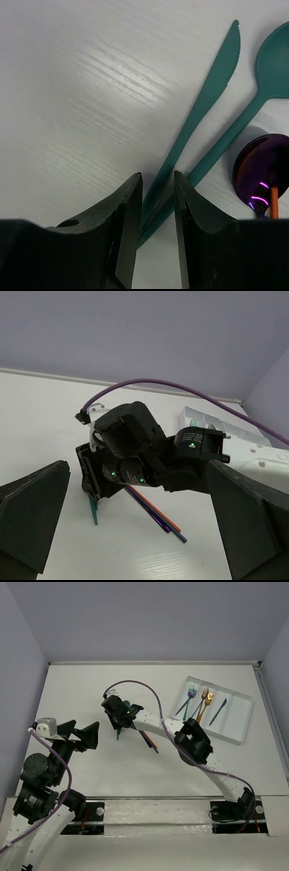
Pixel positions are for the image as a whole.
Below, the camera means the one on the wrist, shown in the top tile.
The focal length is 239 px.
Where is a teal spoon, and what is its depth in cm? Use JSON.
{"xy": [285, 66], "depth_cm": 13.2}
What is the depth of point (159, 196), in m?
0.154
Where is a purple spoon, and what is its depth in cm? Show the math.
Position in the image: (265, 168)
Opposite edges: (241, 150), (287, 188)
Size in the image = sqrt((287 - 241)^2 + (188 - 150)^2) = 60 px
Real size: about 3.6 cm
Depth = focal length * real size / size in the image = 239 * 3.6 / 60 = 14.3 cm
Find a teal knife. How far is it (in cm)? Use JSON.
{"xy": [210, 84], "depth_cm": 14.2}
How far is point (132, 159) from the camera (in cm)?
15.1
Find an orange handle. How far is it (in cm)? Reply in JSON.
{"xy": [274, 201], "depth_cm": 14.5}
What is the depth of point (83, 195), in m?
0.155
